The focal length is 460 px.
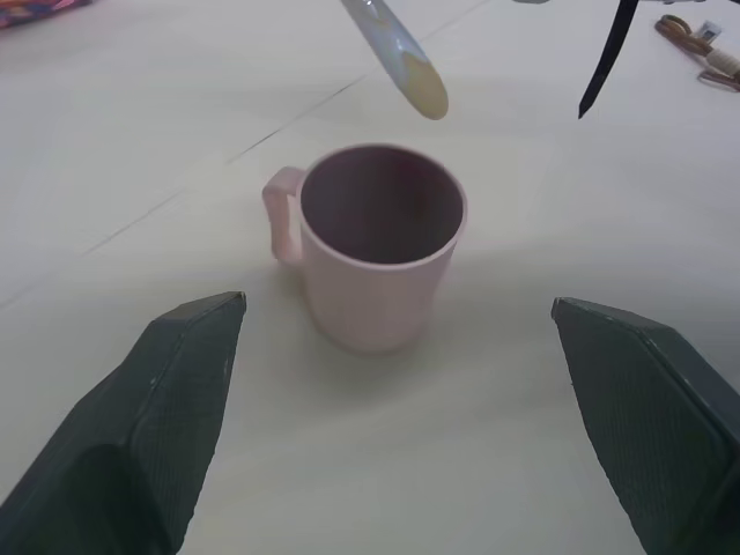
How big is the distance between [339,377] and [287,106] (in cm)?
25.8

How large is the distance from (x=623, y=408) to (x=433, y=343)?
19.6 centimetres

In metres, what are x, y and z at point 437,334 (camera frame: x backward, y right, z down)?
(-0.273, 0.040, 0.033)

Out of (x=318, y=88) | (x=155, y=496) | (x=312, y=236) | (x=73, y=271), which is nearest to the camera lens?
(x=155, y=496)

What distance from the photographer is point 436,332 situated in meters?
0.274

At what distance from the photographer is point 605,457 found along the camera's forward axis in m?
0.079

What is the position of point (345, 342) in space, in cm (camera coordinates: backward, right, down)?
(-26.2, -1.4, 3.6)

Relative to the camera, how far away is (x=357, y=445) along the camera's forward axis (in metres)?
0.237

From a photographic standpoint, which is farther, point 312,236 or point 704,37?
point 704,37

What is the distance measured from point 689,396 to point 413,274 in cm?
14.4

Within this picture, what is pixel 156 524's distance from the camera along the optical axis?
0.204ft

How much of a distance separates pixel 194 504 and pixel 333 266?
139 millimetres

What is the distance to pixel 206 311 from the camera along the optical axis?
0.080 metres

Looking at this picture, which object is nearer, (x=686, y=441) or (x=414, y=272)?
(x=686, y=441)

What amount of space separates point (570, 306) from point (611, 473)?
0.112 ft

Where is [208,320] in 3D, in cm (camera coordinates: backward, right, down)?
(-8.0, -2.8, 0.7)

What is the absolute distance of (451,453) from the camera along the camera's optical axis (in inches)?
9.27

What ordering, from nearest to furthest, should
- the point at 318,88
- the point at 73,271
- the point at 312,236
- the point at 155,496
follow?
the point at 155,496 < the point at 312,236 < the point at 73,271 < the point at 318,88

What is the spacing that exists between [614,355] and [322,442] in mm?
186

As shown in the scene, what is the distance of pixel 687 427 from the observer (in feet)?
0.204

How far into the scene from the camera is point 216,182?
1.130 feet

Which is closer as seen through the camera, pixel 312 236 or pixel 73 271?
pixel 312 236

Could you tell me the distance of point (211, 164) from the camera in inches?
14.02
